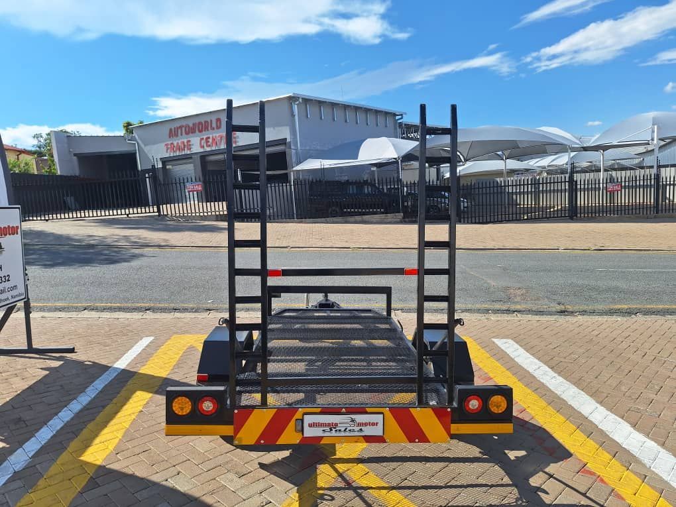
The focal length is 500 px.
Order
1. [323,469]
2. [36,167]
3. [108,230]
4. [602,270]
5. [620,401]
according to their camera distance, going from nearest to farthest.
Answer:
[323,469] → [620,401] → [602,270] → [108,230] → [36,167]

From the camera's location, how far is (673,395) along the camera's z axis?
425 centimetres

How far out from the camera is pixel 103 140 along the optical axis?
115 feet

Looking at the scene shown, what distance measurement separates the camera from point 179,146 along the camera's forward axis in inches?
1192

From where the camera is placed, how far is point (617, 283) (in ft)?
30.0

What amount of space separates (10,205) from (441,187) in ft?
14.5

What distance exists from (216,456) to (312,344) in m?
1.02

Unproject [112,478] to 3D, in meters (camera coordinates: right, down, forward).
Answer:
(-1.36, 1.36, 3.05)

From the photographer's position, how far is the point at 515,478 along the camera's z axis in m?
3.04

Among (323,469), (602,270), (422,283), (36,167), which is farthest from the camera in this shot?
(36,167)

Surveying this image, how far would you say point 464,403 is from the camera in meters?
2.76

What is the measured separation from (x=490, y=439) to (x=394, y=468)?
2.71 ft

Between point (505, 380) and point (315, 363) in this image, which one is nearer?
point (315, 363)

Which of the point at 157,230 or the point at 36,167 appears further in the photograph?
the point at 36,167

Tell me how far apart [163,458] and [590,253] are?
12.8 metres

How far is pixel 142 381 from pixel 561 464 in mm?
3498

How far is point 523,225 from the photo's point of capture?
1988cm

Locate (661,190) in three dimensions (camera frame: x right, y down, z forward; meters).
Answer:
(14.01, -2.72, 21.77)

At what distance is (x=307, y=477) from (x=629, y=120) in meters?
28.5

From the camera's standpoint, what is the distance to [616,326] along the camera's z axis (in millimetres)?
6398

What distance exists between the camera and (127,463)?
10.5 ft

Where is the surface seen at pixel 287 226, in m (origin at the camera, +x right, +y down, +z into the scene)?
(-1.91, -1.00, 18.94)

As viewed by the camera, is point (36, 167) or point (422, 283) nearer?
point (422, 283)
